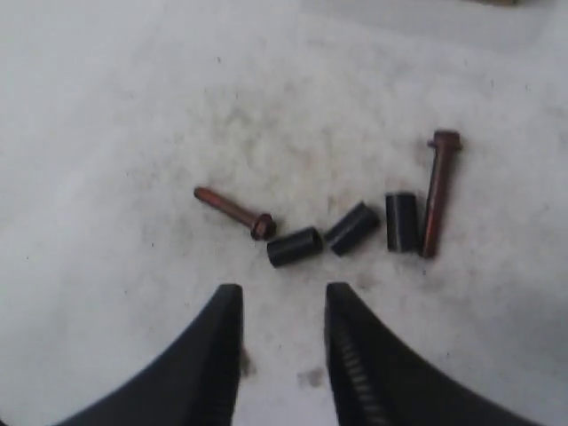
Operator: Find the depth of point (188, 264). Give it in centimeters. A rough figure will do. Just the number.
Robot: 33
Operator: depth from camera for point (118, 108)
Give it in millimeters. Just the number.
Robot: 386
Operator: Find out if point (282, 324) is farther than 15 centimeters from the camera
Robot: yes
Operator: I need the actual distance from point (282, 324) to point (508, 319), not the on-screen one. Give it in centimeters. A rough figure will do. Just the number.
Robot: 14
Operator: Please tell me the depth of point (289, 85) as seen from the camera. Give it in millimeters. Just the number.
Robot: 320
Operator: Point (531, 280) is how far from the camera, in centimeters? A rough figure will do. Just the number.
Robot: 24
